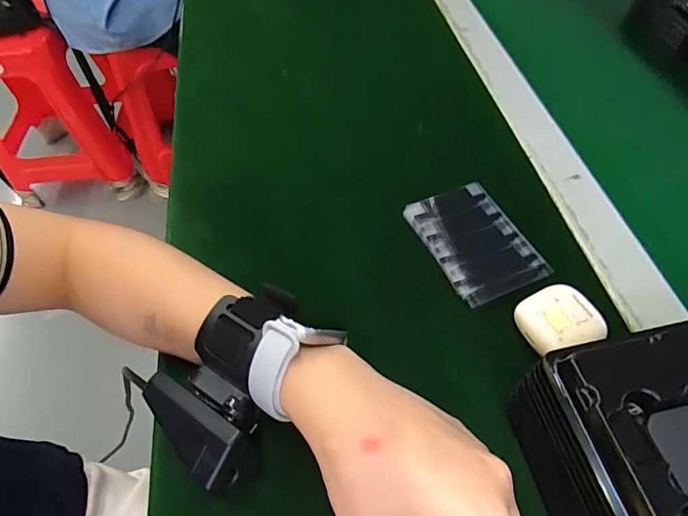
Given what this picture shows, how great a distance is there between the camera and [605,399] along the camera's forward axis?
0.621 ft

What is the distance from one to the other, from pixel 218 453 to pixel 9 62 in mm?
1209

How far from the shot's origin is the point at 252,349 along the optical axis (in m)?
0.217

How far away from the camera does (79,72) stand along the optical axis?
125.2 cm

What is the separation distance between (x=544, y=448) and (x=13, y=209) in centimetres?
33.7

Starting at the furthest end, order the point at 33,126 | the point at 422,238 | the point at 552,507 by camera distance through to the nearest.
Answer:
the point at 33,126, the point at 422,238, the point at 552,507

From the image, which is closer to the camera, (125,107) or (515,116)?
(515,116)

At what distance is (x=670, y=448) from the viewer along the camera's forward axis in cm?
18.7

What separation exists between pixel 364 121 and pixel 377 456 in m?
0.359

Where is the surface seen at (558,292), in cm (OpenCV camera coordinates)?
(13.8, 2.2, 28.8)

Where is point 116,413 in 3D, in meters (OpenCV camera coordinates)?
(-0.373, 0.256, 0.721)

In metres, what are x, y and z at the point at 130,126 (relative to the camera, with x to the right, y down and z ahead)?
(-0.602, -0.371, 1.242)

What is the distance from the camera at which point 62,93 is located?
1.183 meters

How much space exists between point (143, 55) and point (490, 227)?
3.175 feet

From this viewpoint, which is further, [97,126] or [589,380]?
[97,126]

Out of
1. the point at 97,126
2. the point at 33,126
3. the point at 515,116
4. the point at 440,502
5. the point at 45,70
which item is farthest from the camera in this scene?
the point at 33,126

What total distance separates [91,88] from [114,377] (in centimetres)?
98.3

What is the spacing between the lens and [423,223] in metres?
0.342

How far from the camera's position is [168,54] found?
994 millimetres

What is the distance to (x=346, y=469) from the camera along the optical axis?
7.47 inches

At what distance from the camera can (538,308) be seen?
28.2cm

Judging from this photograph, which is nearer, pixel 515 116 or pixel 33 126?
pixel 515 116

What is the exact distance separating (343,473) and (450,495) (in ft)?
0.147
